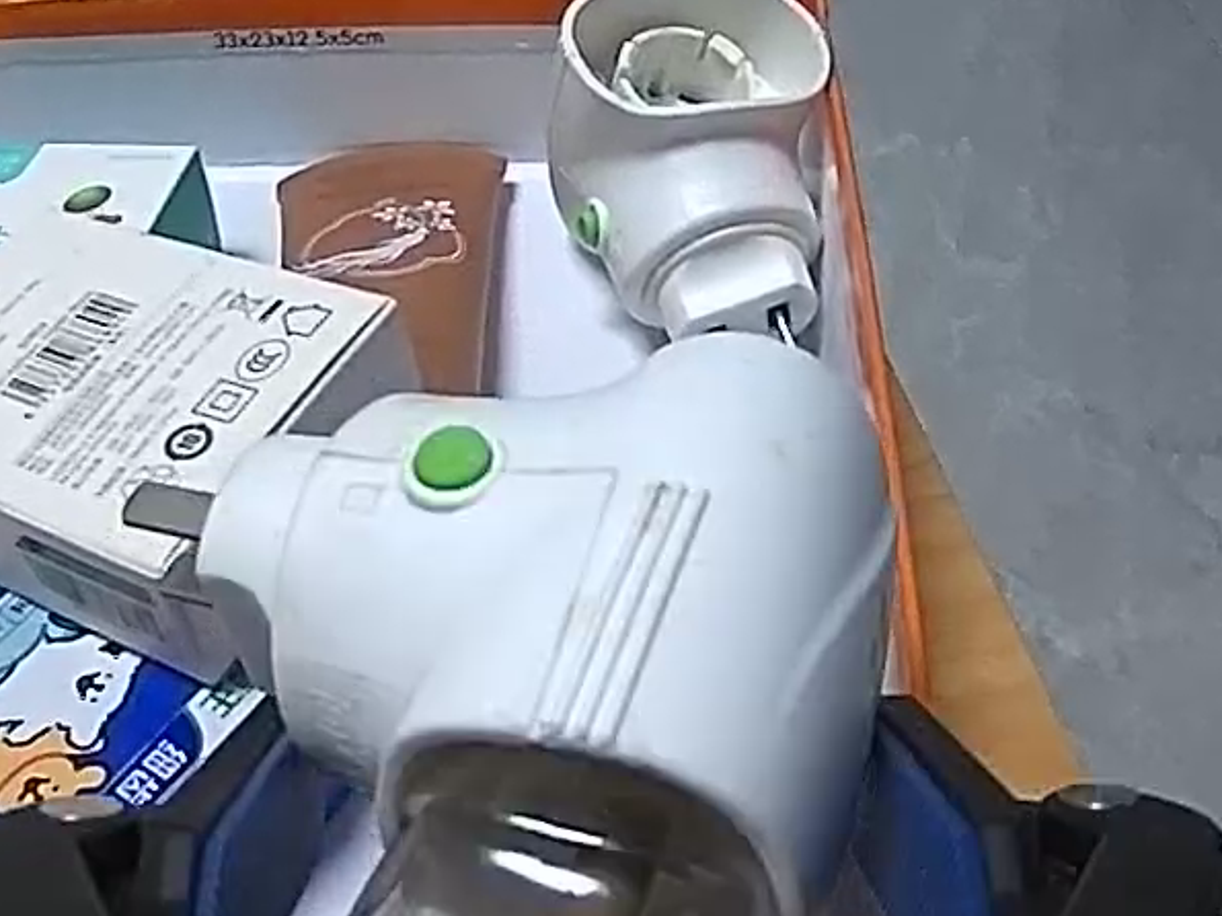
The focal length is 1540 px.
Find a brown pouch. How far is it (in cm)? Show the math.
Position in the image: (401, 220)
Edge pixels: (281, 256), (497, 272)
Size in the image = sqrt((497 - 281)**2 + (272 - 256)**2) = 217 px
True size ~ 4.3 cm
Distance from the camera = focal length * true size / size in the image = 1540 * 4.3 / 217 = 30.5 cm
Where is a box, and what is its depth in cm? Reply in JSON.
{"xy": [93, 368], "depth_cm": 21.9}
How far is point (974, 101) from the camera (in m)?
1.07
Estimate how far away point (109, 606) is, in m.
0.20
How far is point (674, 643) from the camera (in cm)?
11.7
